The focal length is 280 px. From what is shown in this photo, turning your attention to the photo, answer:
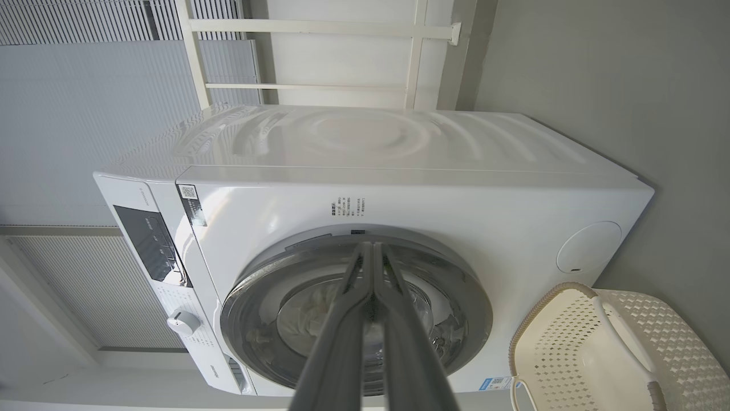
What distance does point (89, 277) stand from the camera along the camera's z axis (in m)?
1.31

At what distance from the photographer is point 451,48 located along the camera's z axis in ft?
3.29

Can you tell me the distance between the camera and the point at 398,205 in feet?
1.18

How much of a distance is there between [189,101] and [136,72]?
0.18 metres

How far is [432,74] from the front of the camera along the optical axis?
43.00 inches

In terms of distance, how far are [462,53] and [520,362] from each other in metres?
0.91

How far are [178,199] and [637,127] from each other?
68.2 cm

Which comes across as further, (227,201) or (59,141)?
(59,141)

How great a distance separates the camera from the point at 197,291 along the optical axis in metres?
0.43

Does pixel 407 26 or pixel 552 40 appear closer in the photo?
pixel 552 40

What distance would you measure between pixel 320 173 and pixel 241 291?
0.19m

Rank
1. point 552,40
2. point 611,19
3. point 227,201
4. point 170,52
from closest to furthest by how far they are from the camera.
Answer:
1. point 227,201
2. point 611,19
3. point 552,40
4. point 170,52

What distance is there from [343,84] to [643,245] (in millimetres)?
965

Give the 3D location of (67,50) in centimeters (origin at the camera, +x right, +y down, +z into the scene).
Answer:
(-98.5, -50.7, 85.6)

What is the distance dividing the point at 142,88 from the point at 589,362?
4.760 feet

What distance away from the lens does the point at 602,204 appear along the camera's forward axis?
1.239ft

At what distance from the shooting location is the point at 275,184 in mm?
345

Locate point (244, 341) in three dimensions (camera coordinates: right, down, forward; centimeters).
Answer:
(-19.2, 22.1, 43.9)

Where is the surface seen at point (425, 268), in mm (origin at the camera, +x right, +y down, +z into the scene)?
(84, 89, 380)

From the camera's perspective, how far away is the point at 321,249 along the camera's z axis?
357 mm

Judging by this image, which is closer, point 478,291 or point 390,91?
point 478,291

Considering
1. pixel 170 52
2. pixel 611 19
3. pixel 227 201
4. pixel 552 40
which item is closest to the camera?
pixel 227 201

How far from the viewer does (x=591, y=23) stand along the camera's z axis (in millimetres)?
506
